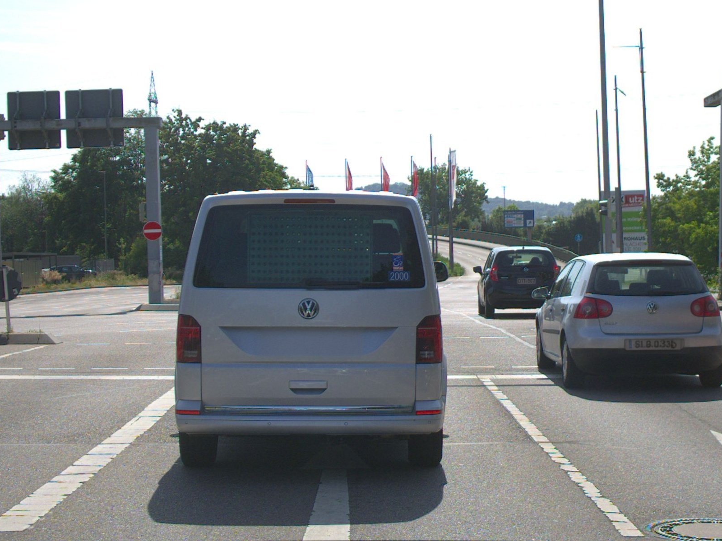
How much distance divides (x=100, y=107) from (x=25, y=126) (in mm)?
2389

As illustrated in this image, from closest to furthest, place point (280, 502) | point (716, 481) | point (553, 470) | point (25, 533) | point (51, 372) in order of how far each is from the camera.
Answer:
point (25, 533)
point (280, 502)
point (716, 481)
point (553, 470)
point (51, 372)

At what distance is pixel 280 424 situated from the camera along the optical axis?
386 inches

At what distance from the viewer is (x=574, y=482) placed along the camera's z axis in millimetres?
10316

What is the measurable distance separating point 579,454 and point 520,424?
6.92 ft

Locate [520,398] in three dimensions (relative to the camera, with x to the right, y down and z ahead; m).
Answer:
(1.64, 1.30, 15.83)

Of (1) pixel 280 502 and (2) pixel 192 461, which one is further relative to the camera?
(2) pixel 192 461

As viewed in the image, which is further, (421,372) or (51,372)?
(51,372)

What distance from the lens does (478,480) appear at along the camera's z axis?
34.2ft

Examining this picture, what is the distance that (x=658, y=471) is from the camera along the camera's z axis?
10.7 m

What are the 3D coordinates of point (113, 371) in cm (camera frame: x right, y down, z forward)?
(-303, 123, 1903)

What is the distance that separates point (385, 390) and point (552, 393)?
21.9 ft

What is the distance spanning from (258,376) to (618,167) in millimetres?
40663

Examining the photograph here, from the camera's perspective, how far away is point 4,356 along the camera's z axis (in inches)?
845

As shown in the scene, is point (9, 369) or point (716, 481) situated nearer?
point (716, 481)

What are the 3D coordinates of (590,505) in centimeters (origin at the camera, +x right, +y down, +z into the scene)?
(137, 140, 923)

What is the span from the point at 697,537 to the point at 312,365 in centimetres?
270

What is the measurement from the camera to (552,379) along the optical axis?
17884 mm

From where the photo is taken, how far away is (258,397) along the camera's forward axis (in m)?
9.77

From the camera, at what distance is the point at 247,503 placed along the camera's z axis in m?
9.43

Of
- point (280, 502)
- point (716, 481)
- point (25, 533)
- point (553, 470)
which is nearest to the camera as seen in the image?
point (25, 533)

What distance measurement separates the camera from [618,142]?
162 ft

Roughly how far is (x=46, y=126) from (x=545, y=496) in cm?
4051
